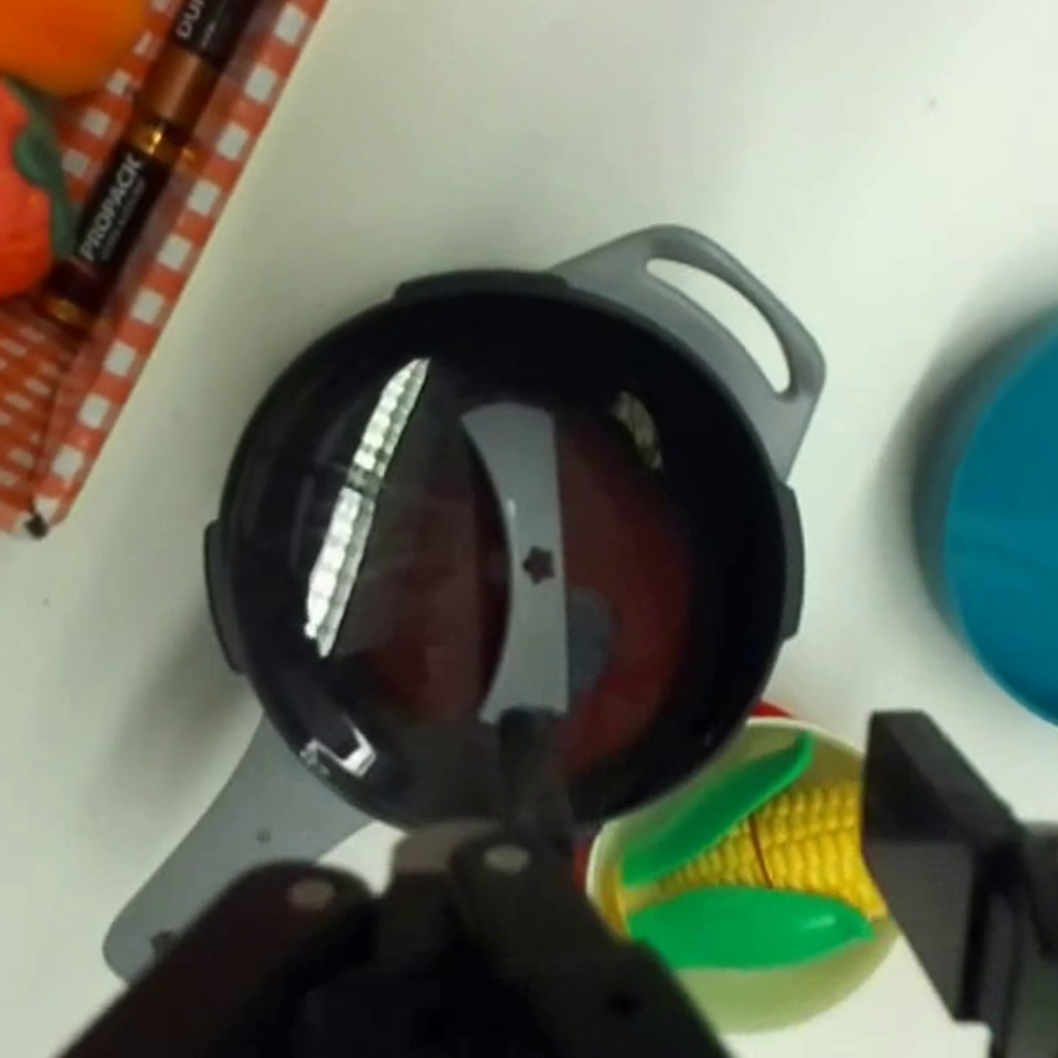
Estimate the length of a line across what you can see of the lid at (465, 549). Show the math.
Real span ≈ 9.7 cm
Edges: (225, 515), (692, 583)
Span in pixels = √((692 - 225)² + (583 - 515)²) = 472 px
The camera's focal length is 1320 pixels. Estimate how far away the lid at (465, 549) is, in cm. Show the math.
Depth = focal length × real span / span in pixels = 1320 × 9.7 / 472 = 27.1 cm
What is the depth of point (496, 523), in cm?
27.1
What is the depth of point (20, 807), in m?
0.349
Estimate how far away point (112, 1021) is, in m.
0.103
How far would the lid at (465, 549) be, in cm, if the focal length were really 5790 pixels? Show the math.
Depth = focal length × real span / span in pixels = 5790 × 9.7 / 472 = 119.0 cm
